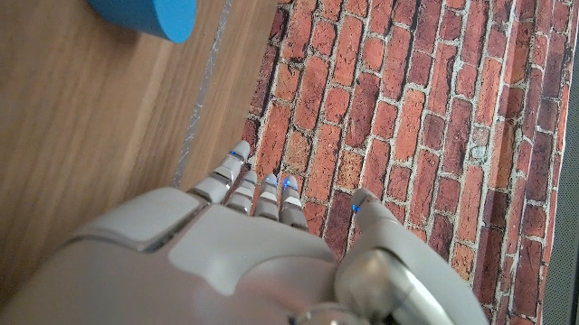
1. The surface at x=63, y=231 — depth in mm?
111
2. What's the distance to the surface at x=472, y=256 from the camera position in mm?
531
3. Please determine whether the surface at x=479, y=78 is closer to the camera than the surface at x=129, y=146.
Nope
